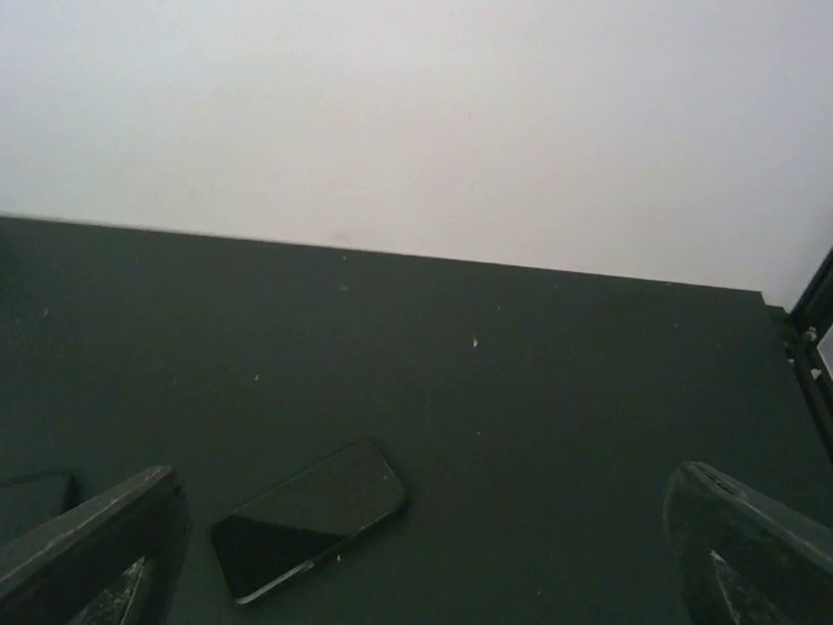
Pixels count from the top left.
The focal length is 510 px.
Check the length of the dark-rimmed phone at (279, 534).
14.9 centimeters.
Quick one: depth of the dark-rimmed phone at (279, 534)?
39.4 centimeters.
